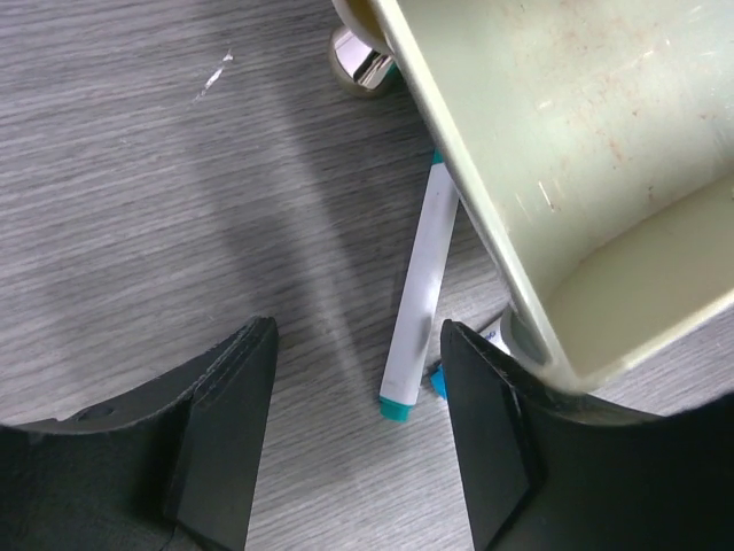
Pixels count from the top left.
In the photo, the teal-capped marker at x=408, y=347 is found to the right of the gripper.
